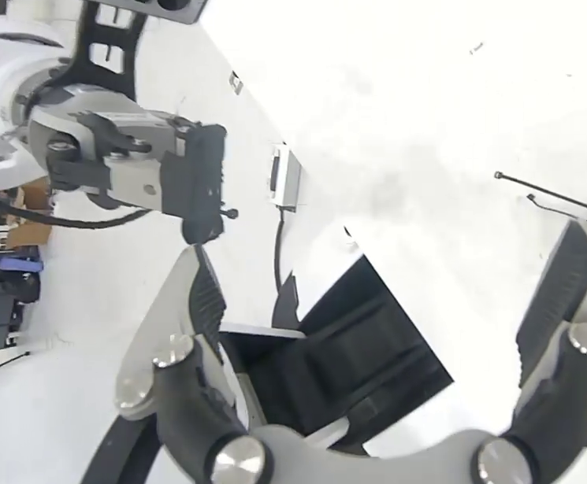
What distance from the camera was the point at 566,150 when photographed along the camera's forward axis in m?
0.205

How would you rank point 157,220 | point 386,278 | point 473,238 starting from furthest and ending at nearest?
point 157,220 > point 386,278 > point 473,238

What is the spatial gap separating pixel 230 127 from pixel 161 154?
172.9 centimetres

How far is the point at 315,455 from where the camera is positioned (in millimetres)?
65

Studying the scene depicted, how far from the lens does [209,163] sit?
0.602 feet

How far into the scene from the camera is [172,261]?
2.377 m

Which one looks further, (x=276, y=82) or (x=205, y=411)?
(x=276, y=82)

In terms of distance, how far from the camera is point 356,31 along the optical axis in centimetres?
34.6

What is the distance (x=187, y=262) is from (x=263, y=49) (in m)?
0.438

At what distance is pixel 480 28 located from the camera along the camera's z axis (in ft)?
0.808

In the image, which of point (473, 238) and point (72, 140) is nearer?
point (72, 140)

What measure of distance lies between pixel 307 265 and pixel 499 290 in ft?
2.154

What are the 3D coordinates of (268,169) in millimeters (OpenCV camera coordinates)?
(-82, -294, 1444)

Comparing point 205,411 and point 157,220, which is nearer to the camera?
point 205,411

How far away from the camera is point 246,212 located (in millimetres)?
1738

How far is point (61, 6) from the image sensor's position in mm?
3544

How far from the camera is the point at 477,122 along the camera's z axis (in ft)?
0.833

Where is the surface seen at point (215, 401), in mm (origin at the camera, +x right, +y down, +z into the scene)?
(-14, 33, 80)

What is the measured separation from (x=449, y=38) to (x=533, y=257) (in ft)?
0.648

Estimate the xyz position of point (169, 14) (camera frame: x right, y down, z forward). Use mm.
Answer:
(-70, -137, 224)

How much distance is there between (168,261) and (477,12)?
7.765 feet

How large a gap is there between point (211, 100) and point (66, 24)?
2.439 metres

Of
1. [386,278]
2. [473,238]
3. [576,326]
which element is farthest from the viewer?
[386,278]
